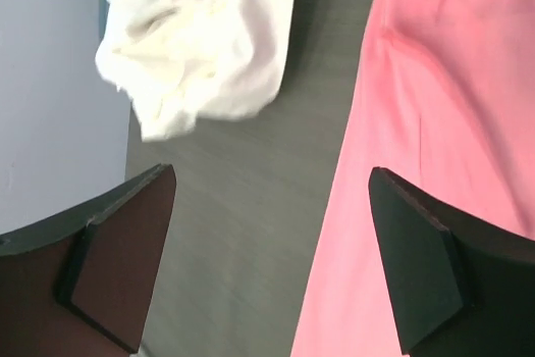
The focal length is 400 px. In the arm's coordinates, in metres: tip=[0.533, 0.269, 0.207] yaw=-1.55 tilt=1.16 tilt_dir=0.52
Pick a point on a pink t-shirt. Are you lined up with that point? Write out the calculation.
Pink t-shirt: at (477, 103)
Going straight down, the gripper lands at: (474, 163)
Offset right in the picture ≈ 0.003 m
Offset up in the picture ≈ 0.042 m
Picture right, in the arm's axes = (cos(yaw), sin(yaw)) = (cos(-1.55), sin(-1.55)) = (0.021, -1.000)
Picture up, in the arm's axes = (-sin(yaw), cos(yaw)) = (1.000, 0.021)
Move = offset right × picture right + offset up × picture up = 0.003 × (0.021, -1.000) + 0.042 × (1.000, 0.021) = (0.042, -0.002) m
Goal = tip + move = (0.533, 0.269) + (0.042, -0.002) = (0.575, 0.267) m
Length of the move = √(0.042² + (-0.002)²) = 0.042 m
Lined up (within 0.02 m)? 0.042 ≥ 0.02, so no
